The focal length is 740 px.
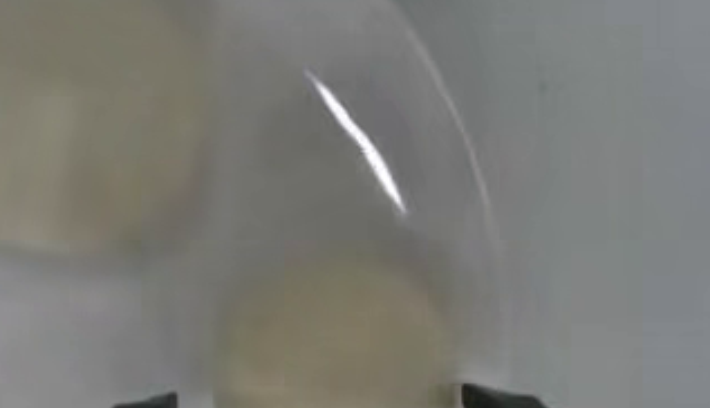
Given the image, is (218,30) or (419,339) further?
(419,339)

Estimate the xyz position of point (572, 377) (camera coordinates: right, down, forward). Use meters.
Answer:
(0.084, 0.068, 0.294)

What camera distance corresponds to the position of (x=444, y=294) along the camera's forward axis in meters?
0.254

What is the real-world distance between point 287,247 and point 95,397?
0.076 metres

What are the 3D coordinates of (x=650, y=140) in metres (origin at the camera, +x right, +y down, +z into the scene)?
(0.119, -0.026, 0.311)

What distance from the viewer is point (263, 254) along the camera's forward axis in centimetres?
23.6

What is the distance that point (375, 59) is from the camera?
23.8 cm

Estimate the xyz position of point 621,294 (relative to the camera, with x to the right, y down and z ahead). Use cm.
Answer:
(10.6, 3.7, 30.5)

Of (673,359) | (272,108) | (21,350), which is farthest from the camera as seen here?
(673,359)

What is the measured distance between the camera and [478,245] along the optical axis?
0.843 feet

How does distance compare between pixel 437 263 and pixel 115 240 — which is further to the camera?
pixel 437 263

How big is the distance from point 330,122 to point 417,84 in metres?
0.031

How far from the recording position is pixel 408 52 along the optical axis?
0.786ft

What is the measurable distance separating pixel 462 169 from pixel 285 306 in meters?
0.074

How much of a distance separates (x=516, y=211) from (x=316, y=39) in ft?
0.340

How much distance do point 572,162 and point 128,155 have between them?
169 mm

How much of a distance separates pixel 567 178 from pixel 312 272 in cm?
11.4

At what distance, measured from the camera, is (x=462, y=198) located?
25.2cm

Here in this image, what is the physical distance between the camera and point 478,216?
255mm

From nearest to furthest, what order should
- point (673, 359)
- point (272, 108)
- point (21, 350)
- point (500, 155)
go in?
1. point (21, 350)
2. point (272, 108)
3. point (500, 155)
4. point (673, 359)

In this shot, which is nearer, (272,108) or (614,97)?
(272,108)

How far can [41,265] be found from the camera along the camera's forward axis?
210mm

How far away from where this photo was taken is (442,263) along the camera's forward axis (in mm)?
253
